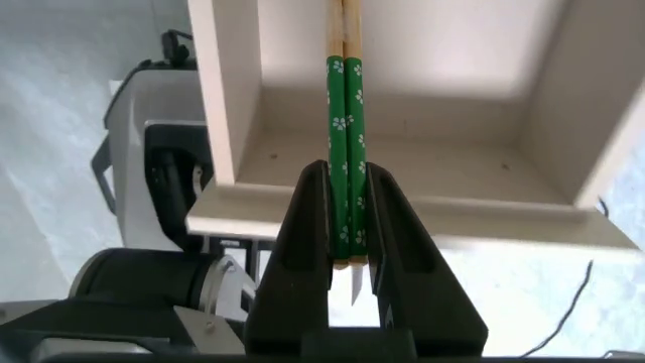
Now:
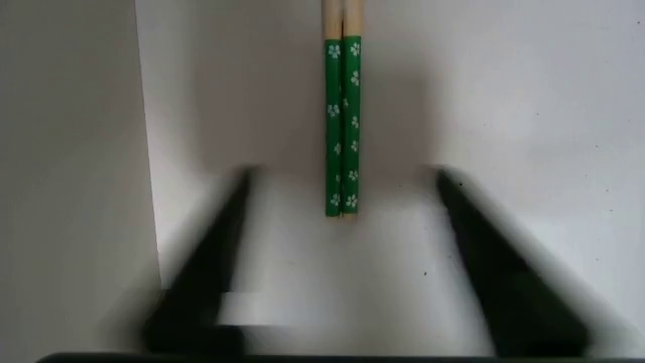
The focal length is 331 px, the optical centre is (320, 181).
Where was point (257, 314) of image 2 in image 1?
[305, 65]
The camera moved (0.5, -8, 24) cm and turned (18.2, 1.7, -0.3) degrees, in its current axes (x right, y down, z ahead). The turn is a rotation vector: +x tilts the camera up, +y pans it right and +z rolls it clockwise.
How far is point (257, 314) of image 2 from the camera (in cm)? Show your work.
Match in image 1: (305, 65)
Lens distortion: small
Corrected for the turn = (305, 65) rotated by (-18.2, -1.7, 0.3) degrees = (296, 174)
Parallax in y = 174 - 314 = -140 px
Pixels from centre = 174 - 181 = -7 px
Depth = (focal length * move down - pixels from centre * move ahead) / parallax = (331 * (-8) - (-7) * 24) / (-140) = (-2648 - (-168)) / (-140) = -2480 / (-140) = 17.7 cm
